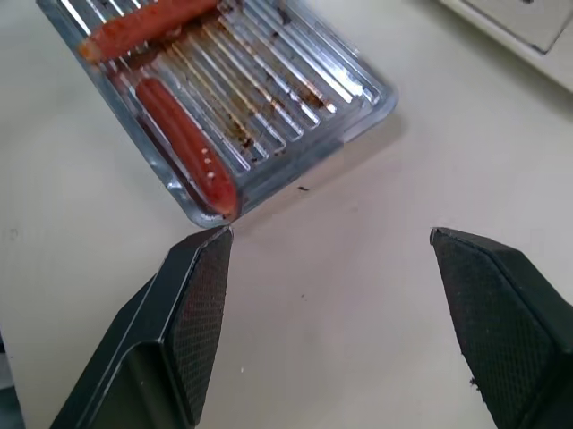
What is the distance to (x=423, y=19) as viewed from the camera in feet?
0.852

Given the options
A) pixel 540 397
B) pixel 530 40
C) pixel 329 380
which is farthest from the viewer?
pixel 530 40

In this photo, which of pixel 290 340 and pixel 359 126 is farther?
pixel 359 126

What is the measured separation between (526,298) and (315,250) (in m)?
0.120

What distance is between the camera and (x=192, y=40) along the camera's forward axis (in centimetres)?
23.9

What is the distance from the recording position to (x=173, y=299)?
63mm

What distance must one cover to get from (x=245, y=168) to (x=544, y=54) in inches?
7.07

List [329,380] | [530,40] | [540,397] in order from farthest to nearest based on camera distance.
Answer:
[530,40], [329,380], [540,397]

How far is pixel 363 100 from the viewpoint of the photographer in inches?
8.68

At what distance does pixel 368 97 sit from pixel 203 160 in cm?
11.1

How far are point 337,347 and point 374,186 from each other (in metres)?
0.093

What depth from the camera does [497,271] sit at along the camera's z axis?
70 millimetres

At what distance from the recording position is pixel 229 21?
248 mm

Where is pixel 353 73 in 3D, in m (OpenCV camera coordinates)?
(0.046, -0.091, 0.228)

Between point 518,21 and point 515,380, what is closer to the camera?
point 515,380

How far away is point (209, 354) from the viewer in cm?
7.5

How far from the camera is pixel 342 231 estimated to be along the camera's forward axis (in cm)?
18.6

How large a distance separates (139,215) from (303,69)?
0.451 ft

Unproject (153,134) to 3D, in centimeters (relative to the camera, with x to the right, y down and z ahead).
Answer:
(-7.2, -4.5, 19.9)

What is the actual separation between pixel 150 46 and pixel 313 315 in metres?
0.204

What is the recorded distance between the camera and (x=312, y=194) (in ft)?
0.647

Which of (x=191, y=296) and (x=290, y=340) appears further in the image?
(x=290, y=340)

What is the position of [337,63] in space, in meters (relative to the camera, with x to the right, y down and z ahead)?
(0.036, -0.099, 0.231)
